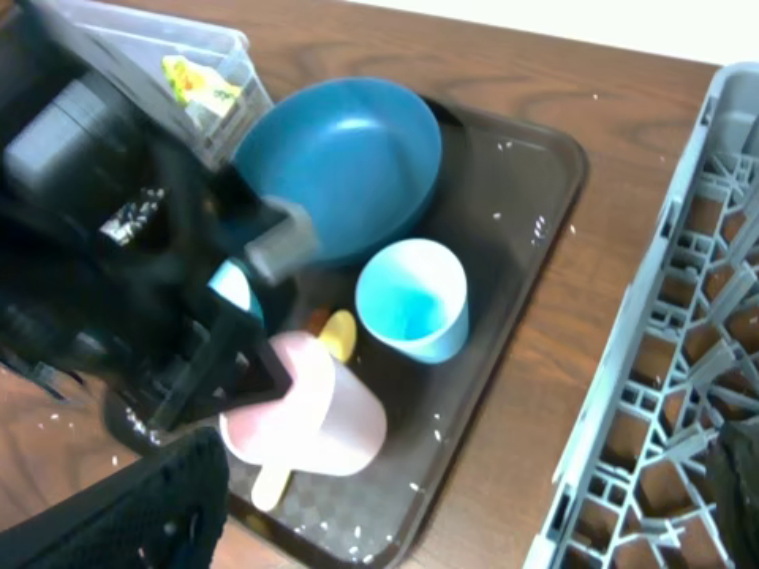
required lateral move for the black tray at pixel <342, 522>:
left
the black tray z distance from camera (mm):
369
the black tray offset above or below gripper aim (wrist camera) (mm; count up as positive):
-240
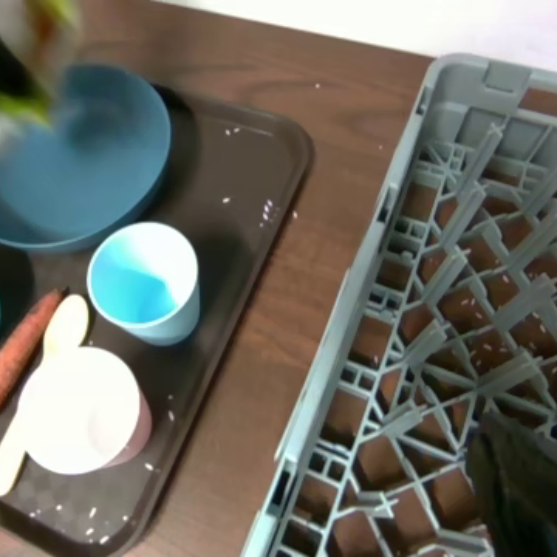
required lateral move for the black tray at pixel <240, 153>:
right
the dark blue plate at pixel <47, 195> z distance from camera (mm):
481
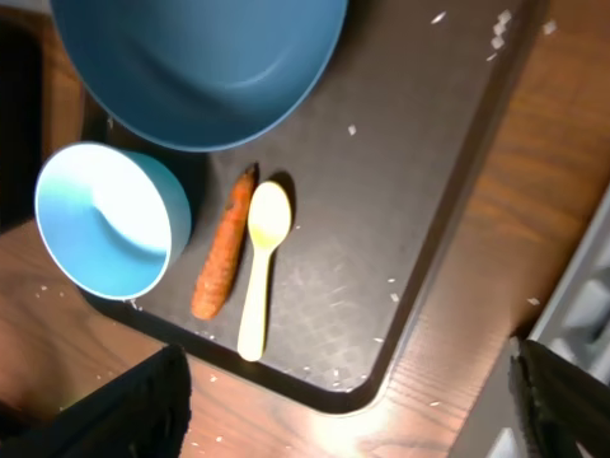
required lateral move for the dark blue plate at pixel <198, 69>:
left
the black tray at pixel <376, 182> z distance from camera (mm):
297
